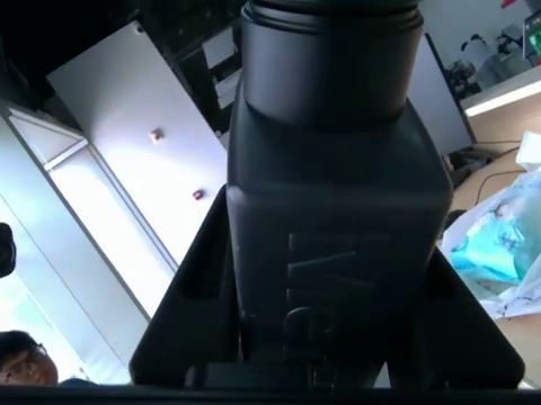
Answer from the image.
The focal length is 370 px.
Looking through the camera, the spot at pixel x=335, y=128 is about 63 mm away.
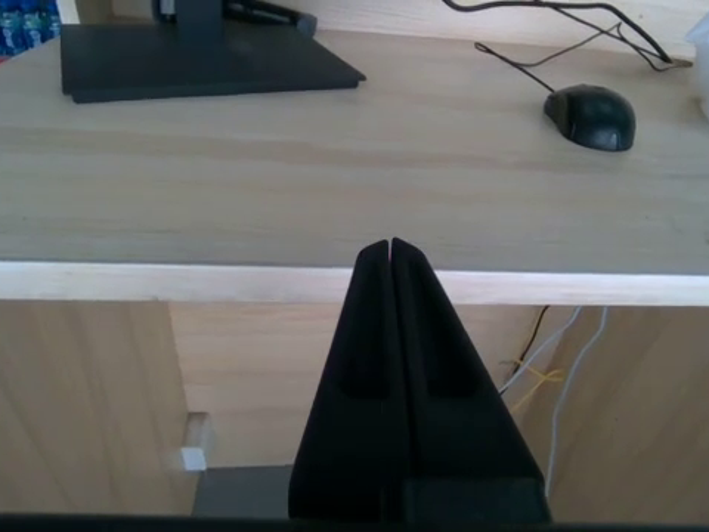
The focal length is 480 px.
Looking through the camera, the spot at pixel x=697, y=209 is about 293 mm away.
